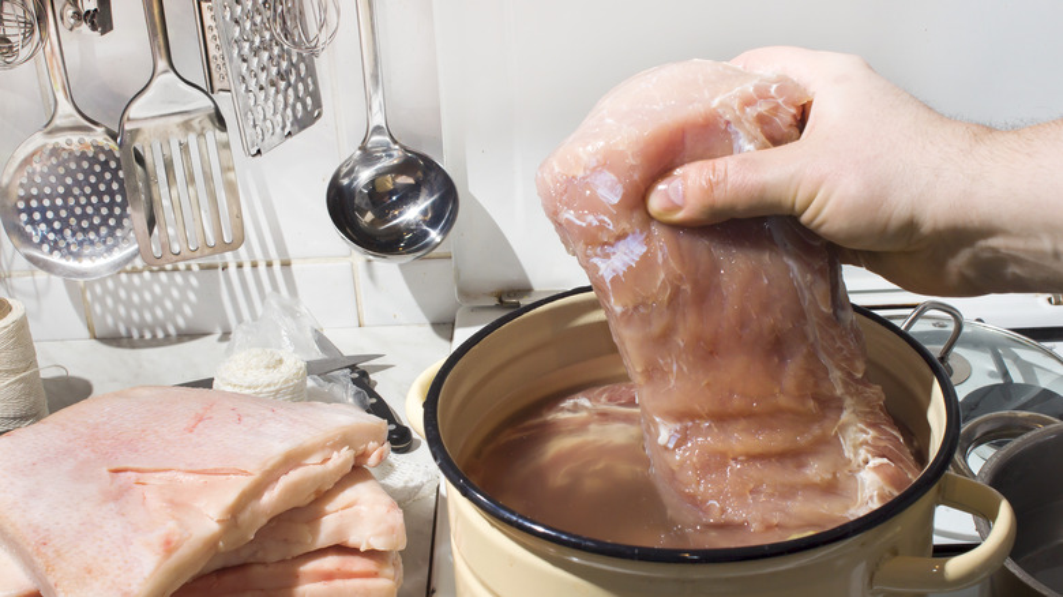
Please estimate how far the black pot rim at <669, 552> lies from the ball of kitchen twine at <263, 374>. ~383 millimeters
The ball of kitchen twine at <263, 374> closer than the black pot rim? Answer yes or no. No.
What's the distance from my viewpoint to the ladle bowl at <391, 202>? About 936 millimeters from the camera.
